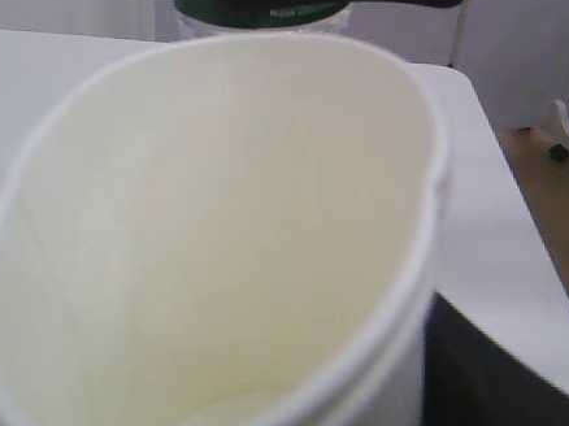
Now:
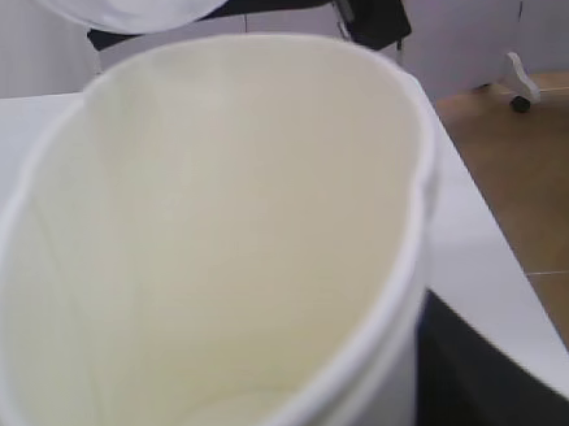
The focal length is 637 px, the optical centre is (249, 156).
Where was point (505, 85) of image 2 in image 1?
[547, 131]
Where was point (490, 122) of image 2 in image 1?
[526, 165]
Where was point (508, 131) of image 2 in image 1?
[542, 176]
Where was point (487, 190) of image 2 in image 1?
hidden
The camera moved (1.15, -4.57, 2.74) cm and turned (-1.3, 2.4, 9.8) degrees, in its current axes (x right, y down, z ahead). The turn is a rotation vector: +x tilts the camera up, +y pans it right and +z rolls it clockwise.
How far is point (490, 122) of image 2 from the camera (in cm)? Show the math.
Same point in image 1: (526, 165)
Lens distortion: small
Without the rotation = (526, 165) rotated by (1.3, -2.4, -9.8) degrees = (491, 106)
Parallax in y = 106 − 122 = -16 px
Pixels from centre = 106 − 156 = -50 px
Depth = (focal length × move down − pixels from centre × move ahead) / parallax = (637 × (-4.57) − (-50) × 2.74) / (-16) = (-2911.09 − (-137)) / (-16) = -2774.09 / (-16) = 173.4 cm
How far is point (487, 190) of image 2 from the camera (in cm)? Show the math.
Same point in image 1: hidden, so can't triangulate
Estimated depth ≈ 150.3 cm
